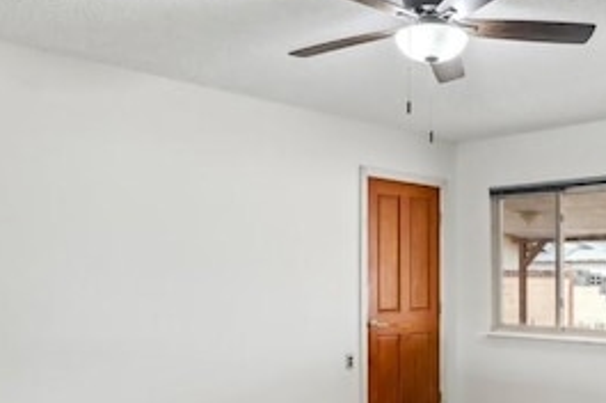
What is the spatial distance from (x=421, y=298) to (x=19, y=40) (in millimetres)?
3325

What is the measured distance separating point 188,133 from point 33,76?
2.93ft

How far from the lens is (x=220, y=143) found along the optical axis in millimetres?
4736

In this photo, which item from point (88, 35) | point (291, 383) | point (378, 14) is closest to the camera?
point (378, 14)

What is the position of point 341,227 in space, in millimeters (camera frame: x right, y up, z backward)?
(306, -202, -5238)

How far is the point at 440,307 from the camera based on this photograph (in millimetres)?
5791

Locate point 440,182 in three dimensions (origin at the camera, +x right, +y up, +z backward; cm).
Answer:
(116, 16, -586)

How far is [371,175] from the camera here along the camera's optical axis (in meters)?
5.44

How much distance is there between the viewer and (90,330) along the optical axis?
417cm

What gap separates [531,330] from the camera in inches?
212

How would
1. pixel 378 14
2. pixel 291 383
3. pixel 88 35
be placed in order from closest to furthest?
pixel 378 14 → pixel 88 35 → pixel 291 383

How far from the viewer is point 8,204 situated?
398 centimetres

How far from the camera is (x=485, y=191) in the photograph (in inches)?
226

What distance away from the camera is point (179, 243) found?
4513 mm

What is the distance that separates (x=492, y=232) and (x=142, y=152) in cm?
283

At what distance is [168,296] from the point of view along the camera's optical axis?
4442 mm

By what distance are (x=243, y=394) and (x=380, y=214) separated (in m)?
1.75

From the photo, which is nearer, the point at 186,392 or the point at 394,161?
the point at 186,392

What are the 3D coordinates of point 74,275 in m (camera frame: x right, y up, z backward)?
(-1.22, -0.43, -4.14)

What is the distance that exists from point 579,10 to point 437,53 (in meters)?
0.81

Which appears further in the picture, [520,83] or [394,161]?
[394,161]

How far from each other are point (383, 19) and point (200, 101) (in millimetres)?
1725
